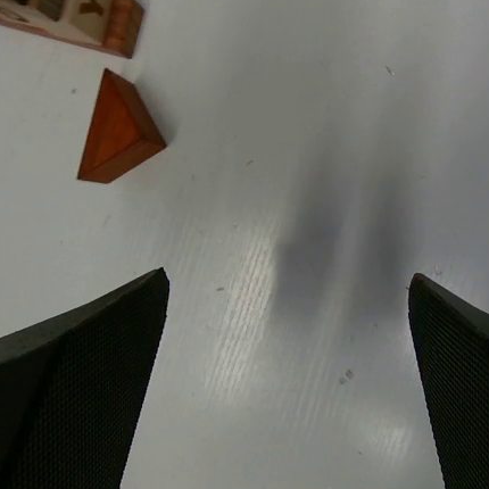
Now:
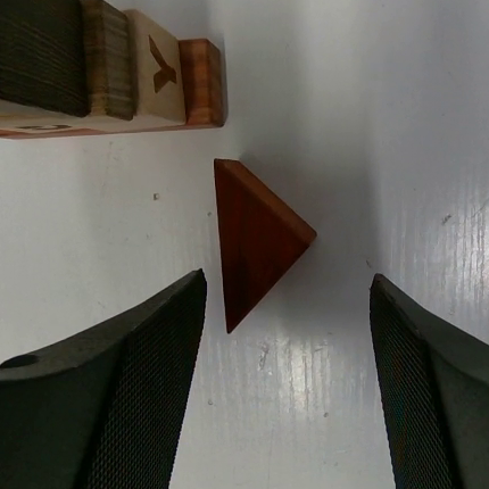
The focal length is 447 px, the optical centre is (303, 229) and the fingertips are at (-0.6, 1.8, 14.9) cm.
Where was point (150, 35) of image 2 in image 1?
out of view
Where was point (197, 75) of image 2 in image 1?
[119, 18]
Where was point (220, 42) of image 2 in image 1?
[146, 5]
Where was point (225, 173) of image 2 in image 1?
[110, 80]
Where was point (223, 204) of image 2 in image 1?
[101, 98]
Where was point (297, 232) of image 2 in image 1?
[142, 128]
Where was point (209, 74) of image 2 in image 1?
[128, 21]
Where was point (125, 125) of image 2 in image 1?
[61, 31]
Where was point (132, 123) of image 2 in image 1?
[62, 29]
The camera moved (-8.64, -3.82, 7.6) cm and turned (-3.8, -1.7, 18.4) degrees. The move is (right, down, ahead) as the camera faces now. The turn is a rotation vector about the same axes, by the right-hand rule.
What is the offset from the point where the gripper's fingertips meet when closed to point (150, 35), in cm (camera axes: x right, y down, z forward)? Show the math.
Same point in image 1: out of view, so can't triangulate
Estimated depth ≈ 13.1 cm
Right of the camera = (x - centre x) * depth / focal length = (150 - 303) * 13.1 / 447 = -4.5 cm
Down from the camera = (y - centre y) * depth / focal length = (35 - 229) * 13.1 / 447 = -5.7 cm
Offset = (right, down, depth) - fingertips = (-4.5, -5.7, 13.1) - (-0.6, 1.8, 14.9) = (-3.9, -7.5, -1.8) cm
Between the fingers? no
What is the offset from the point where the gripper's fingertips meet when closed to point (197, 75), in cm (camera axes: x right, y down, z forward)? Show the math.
Same point in image 1: (119, 18)
Lens distortion: small
Corrected for the turn = (119, 18) rotated by (3.8, 1.7, -18.4) degrees = (67, 53)
Parallax in x = 67 - 197 = -130 px
Pixels from centre = 67 - 303 = -236 px
Depth = (focal length * move right - pixels from centre * move ahead) / parallax = (447 * (-8.64) - (-236) * 7.6) / (-130) = (-3862.08 - (-1793.6)) / (-130) = -2068.48 / (-130) = 15.9 cm
Right of the camera = (x - centre x) * depth / focal length = (197 - 303) * 15.9 / 447 = -3.8 cm
Down from the camera = (y - centre y) * depth / focal length = (75 - 229) * 15.9 / 447 = -5.5 cm
Offset = (right, down, depth) - fingertips = (-3.8, -5.5, 15.9) - (-0.6, 1.8, 14.9) = (-3.2, -7.3, 1.0) cm
Between the fingers? no
